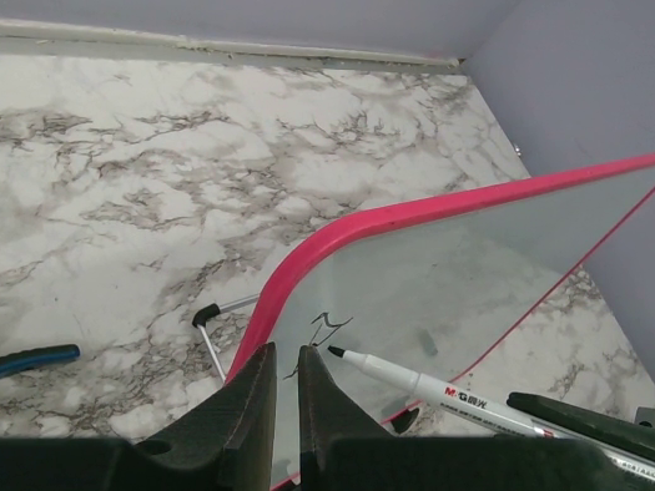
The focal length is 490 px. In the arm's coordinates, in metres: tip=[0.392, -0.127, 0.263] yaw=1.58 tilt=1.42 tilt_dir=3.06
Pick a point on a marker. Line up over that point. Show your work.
Marker: pixel (489, 414)
Going straight down, the gripper lands at: (130, 478)
Gap right in the picture ≈ 0.077 m
Gap up in the picture ≈ -0.009 m (as if seen from straight overhead; perspective puts the point's pixel above the landing spot)
Picture right, in the arm's axes = (cos(yaw), sin(yaw)) = (cos(1.58), sin(1.58)) = (-0.009, 1.000)
Picture up, in the arm's axes = (-sin(yaw), cos(yaw)) = (-1.000, -0.009)
Move = gap right · picture right + gap up · picture up = 0.077 · (-0.009, 1.000) + (-0.009) · (-1.000, -0.009) = (0.008, 0.077) m
Goal = tip + move = (0.392, -0.127) + (0.008, 0.077) = (0.400, -0.050) m
Distance to move = √(0.008² + 0.077²) = 0.077 m
Lined up before the move (within 0.02 m)? 0.077 ≥ 0.02, so no
